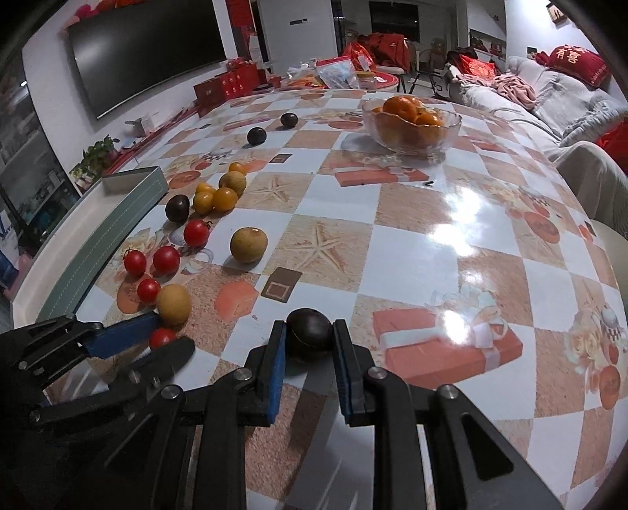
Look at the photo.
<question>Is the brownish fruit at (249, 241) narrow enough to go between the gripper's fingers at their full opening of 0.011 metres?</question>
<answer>No.</answer>
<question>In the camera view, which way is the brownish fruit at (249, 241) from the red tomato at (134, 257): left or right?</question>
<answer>right</answer>
